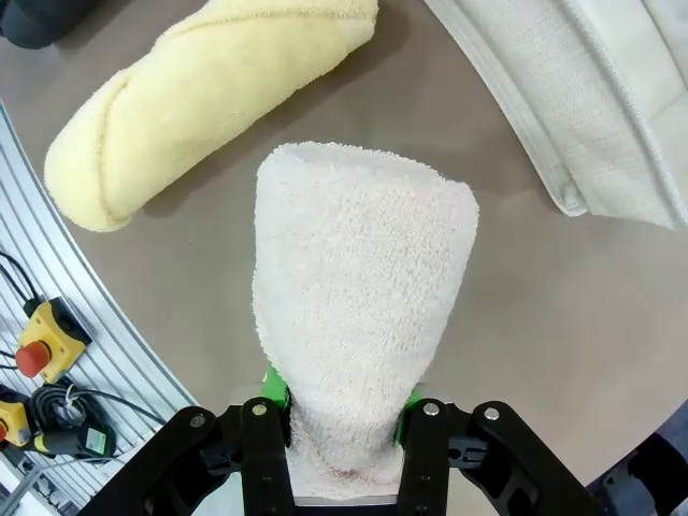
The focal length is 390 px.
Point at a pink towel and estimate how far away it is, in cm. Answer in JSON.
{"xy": [360, 312], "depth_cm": 9.8}
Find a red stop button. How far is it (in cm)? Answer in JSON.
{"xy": [43, 324], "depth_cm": 37.2}
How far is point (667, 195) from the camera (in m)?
0.144
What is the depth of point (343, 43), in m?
0.191
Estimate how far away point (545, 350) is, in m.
0.288
